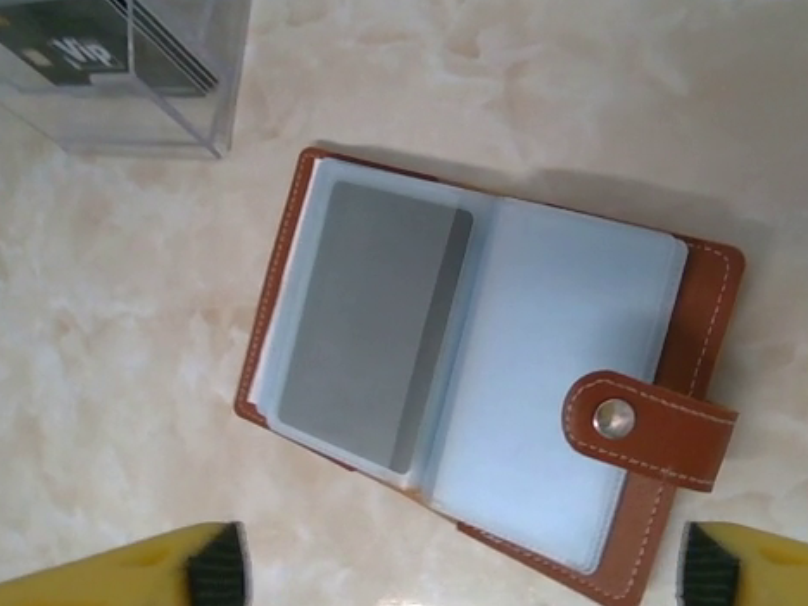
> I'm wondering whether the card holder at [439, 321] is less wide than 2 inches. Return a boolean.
False
